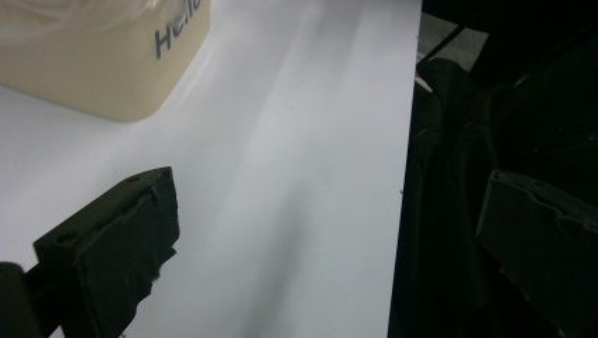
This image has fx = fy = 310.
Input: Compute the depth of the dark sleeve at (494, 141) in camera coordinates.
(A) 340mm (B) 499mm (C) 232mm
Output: C
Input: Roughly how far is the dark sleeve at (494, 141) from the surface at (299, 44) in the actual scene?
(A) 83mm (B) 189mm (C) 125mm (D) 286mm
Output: B
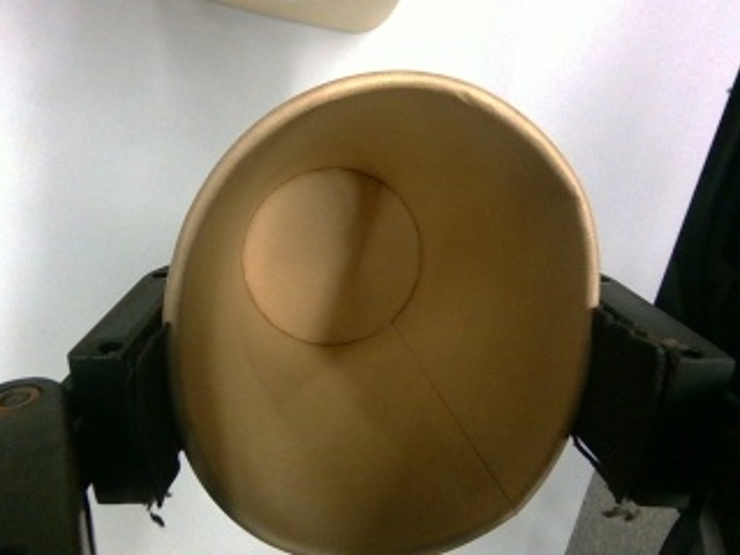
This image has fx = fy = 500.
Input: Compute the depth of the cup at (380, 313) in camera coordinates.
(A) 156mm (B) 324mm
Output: A
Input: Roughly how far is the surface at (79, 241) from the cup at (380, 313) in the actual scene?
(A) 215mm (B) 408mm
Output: A
